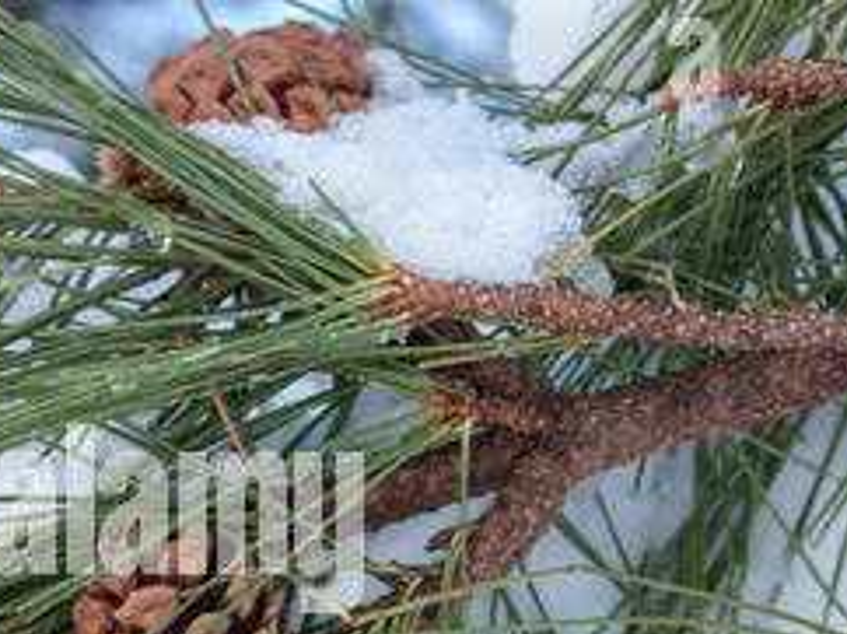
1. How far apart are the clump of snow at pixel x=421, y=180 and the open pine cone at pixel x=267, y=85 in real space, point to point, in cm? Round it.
Roughly 5 cm
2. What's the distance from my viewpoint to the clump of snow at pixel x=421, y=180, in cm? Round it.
Roughly 37 cm
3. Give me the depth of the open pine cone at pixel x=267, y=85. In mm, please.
Roughly 407 mm
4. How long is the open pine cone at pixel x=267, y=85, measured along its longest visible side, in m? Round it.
Roughly 0.06 m
